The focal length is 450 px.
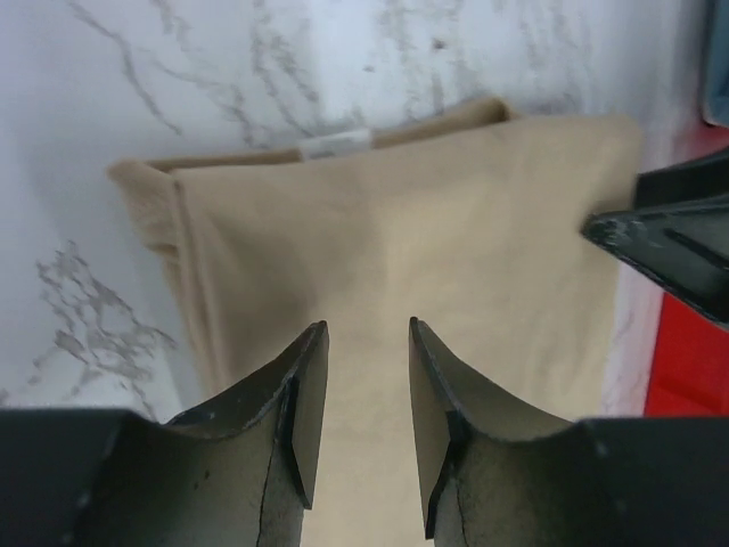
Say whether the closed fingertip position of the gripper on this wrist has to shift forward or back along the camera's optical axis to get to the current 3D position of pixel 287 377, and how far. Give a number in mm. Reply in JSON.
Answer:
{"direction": "back", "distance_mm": 54}

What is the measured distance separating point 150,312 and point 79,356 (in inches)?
0.95

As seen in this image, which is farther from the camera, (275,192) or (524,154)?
(524,154)

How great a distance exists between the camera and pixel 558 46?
0.233 metres

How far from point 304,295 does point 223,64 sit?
0.264 ft

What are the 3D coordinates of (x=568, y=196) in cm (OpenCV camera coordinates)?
(10.1, -4.0, 22.7)

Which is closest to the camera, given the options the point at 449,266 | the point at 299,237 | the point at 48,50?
the point at 48,50

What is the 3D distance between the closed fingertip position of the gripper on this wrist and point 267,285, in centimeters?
3.7

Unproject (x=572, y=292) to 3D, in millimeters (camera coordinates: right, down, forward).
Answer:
(114, 9, 251)

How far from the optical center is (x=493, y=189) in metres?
0.196

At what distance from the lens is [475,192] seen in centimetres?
19.0

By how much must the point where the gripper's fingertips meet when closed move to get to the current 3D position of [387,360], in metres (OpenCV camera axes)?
(0.009, 0.018, 0.042)

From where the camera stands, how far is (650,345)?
430 millimetres

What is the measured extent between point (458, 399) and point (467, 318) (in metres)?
0.133

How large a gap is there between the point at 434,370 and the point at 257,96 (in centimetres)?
10.9

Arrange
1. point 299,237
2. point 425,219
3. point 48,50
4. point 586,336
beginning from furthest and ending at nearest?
point 586,336 > point 425,219 > point 299,237 > point 48,50

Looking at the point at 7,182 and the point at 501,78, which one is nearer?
the point at 7,182

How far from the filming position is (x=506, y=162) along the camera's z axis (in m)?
0.196

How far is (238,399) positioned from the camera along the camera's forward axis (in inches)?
3.29

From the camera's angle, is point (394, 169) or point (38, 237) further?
point (394, 169)

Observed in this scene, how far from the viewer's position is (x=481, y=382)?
9.5cm

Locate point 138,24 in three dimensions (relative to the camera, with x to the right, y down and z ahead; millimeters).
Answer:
(-66, -71, 125)

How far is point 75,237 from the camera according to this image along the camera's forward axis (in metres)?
0.130

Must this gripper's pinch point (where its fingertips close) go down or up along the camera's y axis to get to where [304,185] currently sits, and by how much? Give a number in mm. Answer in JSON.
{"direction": "up", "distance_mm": 49}

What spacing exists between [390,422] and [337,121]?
0.425ft

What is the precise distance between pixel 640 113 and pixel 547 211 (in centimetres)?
14.7

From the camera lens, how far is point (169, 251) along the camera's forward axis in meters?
0.143
